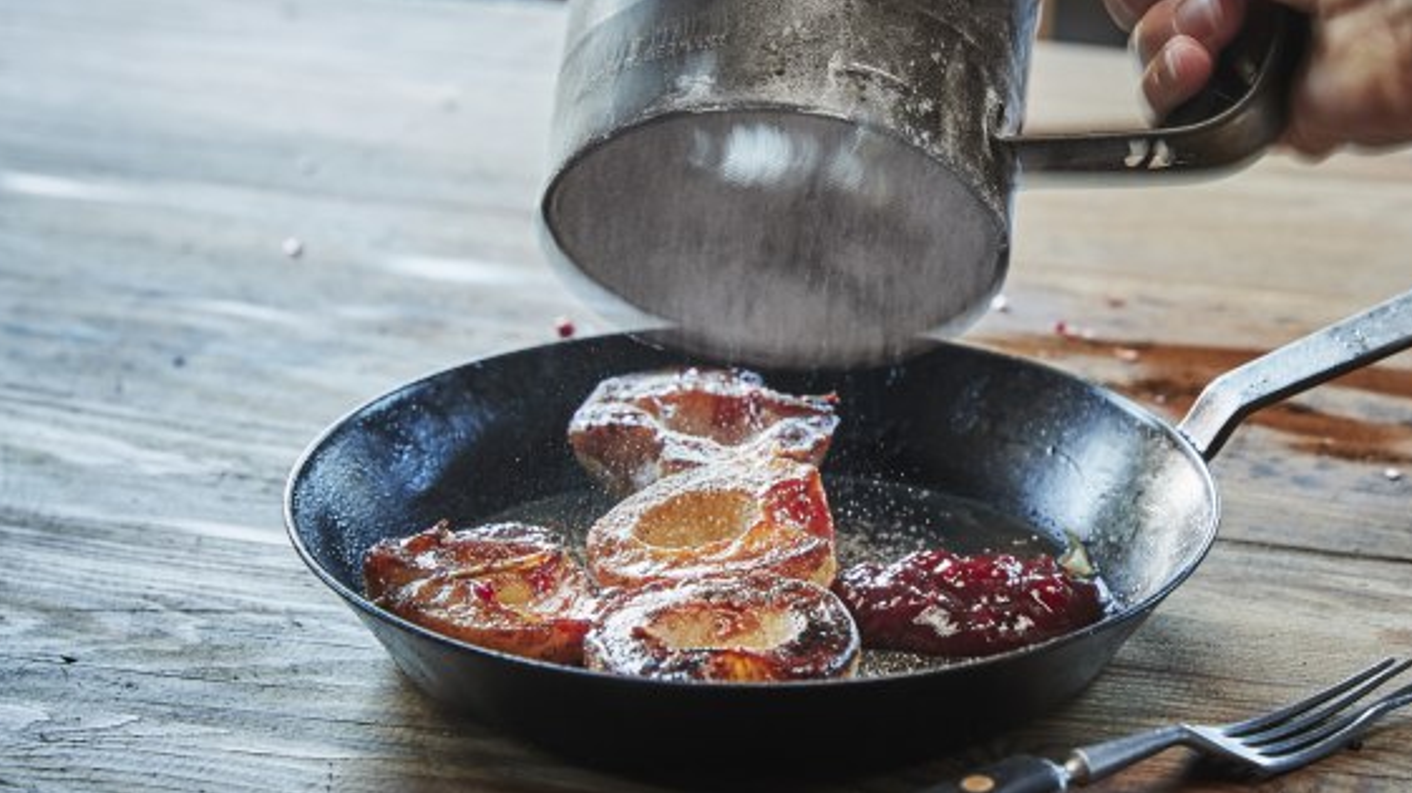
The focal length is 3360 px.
**How long is the caramelized apple ring at x=726, y=633 physically in millimetres?**
57

**Depth of the caramelized apple ring at x=726, y=633 from the viewer in millimetres?**
720

